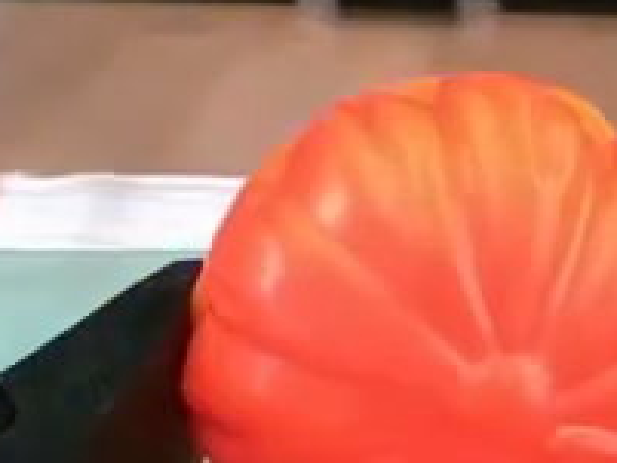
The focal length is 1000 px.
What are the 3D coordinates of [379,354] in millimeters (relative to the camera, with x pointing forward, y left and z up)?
(74, -5, -9)

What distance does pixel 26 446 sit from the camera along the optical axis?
2.77 inches

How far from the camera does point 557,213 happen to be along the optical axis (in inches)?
2.93

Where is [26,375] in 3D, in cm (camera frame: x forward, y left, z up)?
(8.1, 2.2, -1.1)

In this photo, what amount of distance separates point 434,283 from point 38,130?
50.1 cm

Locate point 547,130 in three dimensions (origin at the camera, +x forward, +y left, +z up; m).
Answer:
(0.078, -0.019, 0.008)

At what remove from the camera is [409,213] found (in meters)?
0.075

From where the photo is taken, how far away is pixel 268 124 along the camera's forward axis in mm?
540

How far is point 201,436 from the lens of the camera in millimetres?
85

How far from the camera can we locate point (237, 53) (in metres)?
0.614

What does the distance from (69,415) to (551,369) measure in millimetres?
35

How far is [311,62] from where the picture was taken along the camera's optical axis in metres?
0.601

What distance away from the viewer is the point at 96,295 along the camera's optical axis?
341 millimetres

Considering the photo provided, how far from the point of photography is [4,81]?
23.61 inches
